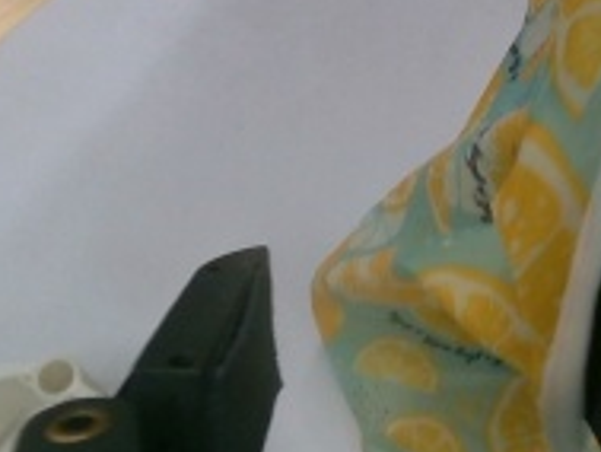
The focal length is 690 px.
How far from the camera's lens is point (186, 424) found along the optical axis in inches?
2.88

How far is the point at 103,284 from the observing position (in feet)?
0.996

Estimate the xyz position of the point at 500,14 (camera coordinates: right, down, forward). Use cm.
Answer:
(10.8, -11.4, 36.8)

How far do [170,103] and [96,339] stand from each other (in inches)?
4.73

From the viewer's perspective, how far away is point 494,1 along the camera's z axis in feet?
1.221

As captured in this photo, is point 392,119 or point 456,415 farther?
point 392,119

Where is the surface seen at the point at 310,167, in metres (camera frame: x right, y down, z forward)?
(0.005, -0.027, 0.327)

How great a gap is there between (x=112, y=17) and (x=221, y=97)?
7.6 centimetres

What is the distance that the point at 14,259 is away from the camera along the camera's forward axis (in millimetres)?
310

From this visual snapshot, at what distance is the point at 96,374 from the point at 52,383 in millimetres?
38

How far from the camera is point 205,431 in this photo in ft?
0.240

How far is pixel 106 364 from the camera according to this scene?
0.288 meters

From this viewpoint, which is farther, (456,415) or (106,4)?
(106,4)

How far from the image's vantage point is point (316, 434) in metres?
0.273

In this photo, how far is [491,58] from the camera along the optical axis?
1.165 feet

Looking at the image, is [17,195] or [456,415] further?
[17,195]

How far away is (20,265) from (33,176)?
0.044m
